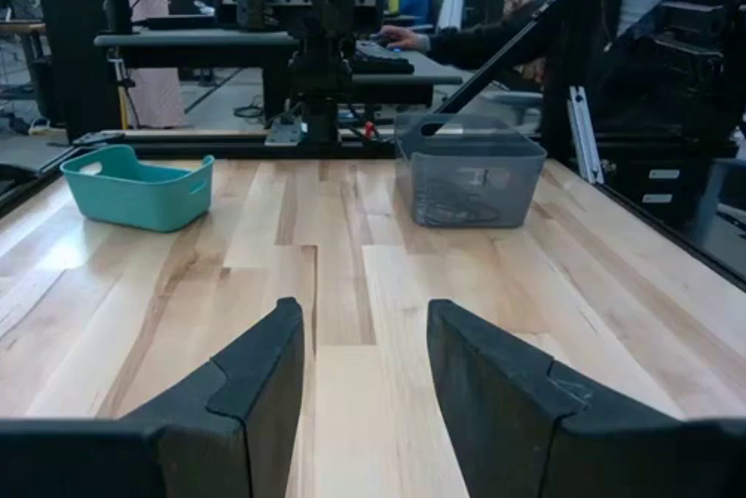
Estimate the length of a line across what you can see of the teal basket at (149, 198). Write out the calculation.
Real size ≈ 15.1 cm
Opposite edges: (67, 179), (211, 197)
Apparent size = √((211 − 67)² + (197 − 179)²) = 145 px
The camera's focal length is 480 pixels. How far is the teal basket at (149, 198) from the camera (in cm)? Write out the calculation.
Distance = focal length × real size ÷ apparent size = 480 × 15.1 ÷ 145 = 50.0 cm
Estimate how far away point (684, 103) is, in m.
0.72
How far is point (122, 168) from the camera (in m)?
0.59
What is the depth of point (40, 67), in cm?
407.7
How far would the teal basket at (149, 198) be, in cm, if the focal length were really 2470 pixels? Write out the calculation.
Distance = focal length × real size ÷ apparent size = 2470 × 15.1 ÷ 145 = 257.2 cm
